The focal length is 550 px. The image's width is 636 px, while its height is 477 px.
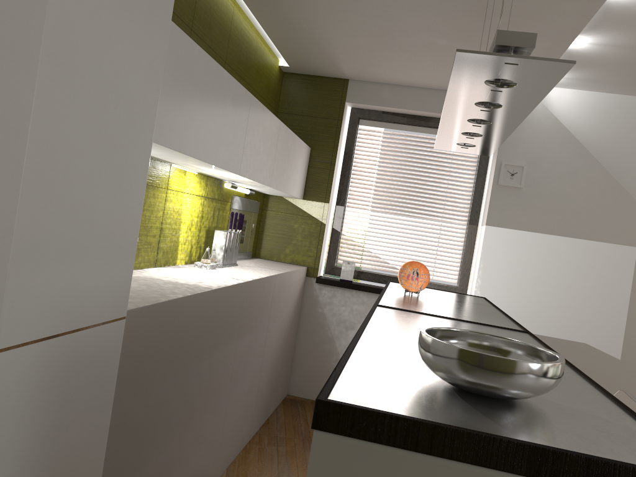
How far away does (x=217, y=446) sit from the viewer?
2863mm

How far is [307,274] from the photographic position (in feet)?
15.1

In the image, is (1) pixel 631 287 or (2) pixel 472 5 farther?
(1) pixel 631 287

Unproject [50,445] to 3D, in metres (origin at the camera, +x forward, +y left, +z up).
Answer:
(1.40, 0.68, -0.52)

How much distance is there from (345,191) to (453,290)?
1.22 m

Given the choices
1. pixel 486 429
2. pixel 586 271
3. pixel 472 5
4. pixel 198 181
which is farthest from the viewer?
pixel 586 271

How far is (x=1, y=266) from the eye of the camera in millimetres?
1125

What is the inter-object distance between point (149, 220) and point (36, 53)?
1634mm

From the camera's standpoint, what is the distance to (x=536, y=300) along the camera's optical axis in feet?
13.7

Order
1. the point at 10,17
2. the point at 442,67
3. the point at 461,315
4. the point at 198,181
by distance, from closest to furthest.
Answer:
1. the point at 10,17
2. the point at 461,315
3. the point at 198,181
4. the point at 442,67

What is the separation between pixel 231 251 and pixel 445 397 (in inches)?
102

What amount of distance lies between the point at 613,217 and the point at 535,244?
0.59 metres

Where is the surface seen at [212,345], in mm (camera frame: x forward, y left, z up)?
(2517, 484, -487)

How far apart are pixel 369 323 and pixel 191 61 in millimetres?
1212

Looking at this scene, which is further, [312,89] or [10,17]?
[312,89]

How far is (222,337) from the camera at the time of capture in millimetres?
2651

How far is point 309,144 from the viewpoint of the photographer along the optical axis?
4593 mm

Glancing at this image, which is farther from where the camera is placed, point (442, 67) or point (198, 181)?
point (442, 67)

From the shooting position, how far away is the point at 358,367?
1240 millimetres

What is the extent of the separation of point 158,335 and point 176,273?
0.86 m

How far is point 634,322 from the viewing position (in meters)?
4.06

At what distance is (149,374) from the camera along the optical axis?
1.92 metres

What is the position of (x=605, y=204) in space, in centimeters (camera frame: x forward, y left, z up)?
(410, -214, 25)
